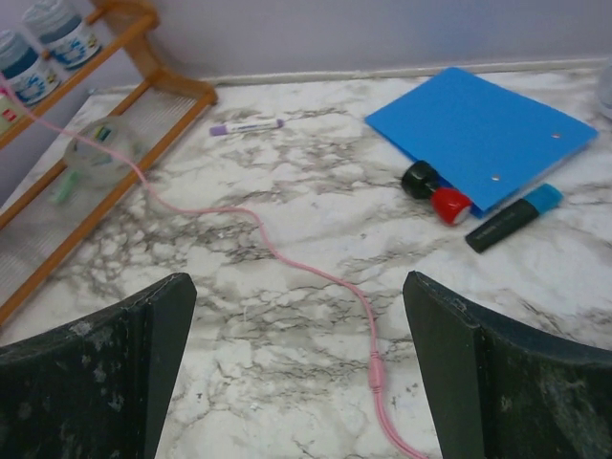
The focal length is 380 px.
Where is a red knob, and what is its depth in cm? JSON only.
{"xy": [449, 204], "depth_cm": 39.2}
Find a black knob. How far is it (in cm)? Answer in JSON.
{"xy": [418, 179], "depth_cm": 41.3}
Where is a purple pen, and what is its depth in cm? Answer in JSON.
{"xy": [248, 125], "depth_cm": 58.4}
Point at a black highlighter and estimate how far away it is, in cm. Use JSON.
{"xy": [512, 215], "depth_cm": 38.3}
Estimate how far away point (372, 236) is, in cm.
43.1
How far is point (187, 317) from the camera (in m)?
0.145
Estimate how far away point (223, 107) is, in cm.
64.4
